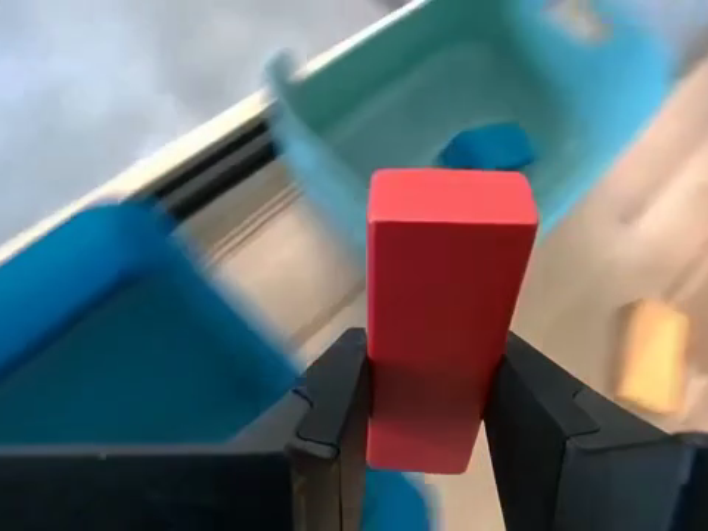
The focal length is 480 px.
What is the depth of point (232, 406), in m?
0.233
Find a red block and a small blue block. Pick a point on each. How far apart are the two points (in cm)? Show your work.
Red block: at (452, 219), depth ≈ 7.1 cm
Small blue block: at (490, 146), depth ≈ 28.4 cm
Offset across the image ≈ 8.6 cm
Depth offset = 28.4 - 7.1 = 21.3 cm
Distance = sqrt(offset across the image^2 + depth offset^2) = sqrt(8.6^2 + 21.3^2) = 23.0 cm
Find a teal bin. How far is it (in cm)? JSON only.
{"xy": [477, 64], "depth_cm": 33.3}
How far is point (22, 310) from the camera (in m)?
0.198
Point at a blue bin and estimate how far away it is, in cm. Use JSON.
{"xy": [90, 348], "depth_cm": 22.9}
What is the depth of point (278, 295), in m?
0.257
